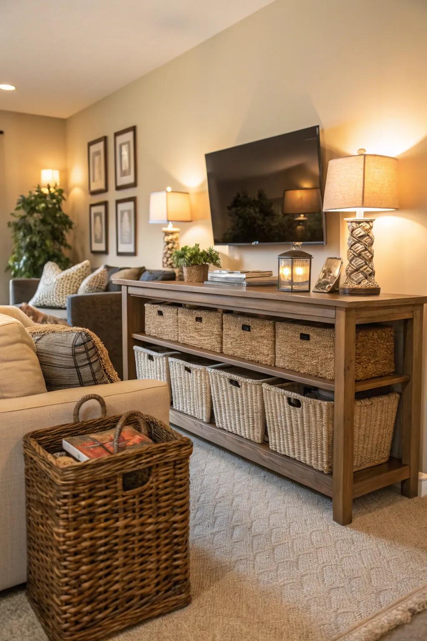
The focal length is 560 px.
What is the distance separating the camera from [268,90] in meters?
3.30

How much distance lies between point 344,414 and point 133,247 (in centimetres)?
327

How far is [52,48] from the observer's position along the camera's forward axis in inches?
159

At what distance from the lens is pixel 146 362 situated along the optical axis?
3.38 m

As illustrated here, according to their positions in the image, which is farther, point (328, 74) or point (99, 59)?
point (99, 59)

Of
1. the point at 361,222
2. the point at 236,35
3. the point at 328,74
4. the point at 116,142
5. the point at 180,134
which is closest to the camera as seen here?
the point at 361,222

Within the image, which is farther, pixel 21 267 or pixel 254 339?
pixel 21 267

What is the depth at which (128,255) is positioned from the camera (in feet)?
16.8

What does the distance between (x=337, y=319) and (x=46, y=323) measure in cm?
142

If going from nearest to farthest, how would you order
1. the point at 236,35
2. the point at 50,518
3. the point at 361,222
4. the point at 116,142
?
the point at 50,518 < the point at 361,222 < the point at 236,35 < the point at 116,142

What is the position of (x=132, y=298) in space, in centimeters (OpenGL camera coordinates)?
(-51, 14, -355)

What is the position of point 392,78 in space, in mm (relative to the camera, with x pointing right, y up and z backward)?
(810, 1097, -2533)

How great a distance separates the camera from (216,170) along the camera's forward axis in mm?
3652

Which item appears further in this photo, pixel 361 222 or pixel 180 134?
pixel 180 134

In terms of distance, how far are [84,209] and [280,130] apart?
330 centimetres

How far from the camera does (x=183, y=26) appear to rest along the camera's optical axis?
142 inches

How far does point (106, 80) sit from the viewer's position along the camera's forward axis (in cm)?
478

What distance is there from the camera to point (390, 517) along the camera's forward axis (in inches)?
86.4

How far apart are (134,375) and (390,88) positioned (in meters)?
2.19

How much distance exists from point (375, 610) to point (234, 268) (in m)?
2.42

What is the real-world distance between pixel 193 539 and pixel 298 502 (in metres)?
0.53

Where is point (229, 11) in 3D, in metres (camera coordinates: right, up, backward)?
(0.10, 1.85, -3.35)

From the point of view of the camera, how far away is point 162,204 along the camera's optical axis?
13.0 ft
